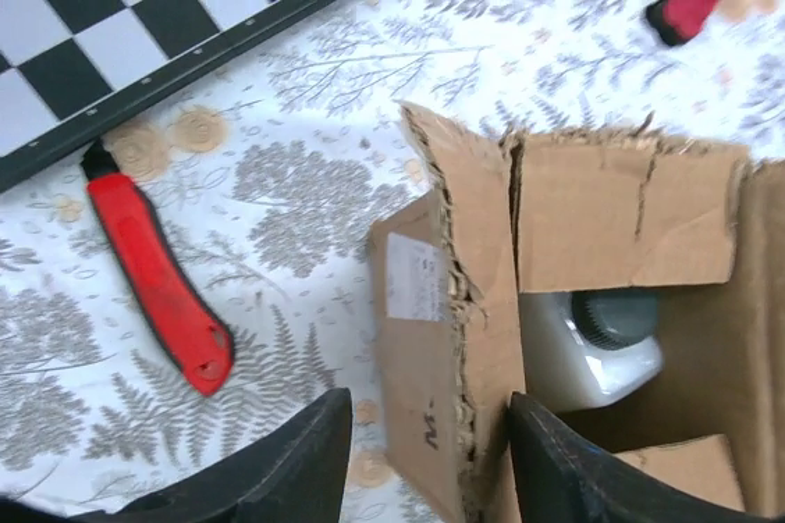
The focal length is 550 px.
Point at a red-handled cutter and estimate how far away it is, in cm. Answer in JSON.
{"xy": [192, 337], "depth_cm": 32.5}
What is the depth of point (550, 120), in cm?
41.8
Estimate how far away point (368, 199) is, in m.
0.377
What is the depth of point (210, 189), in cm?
34.7
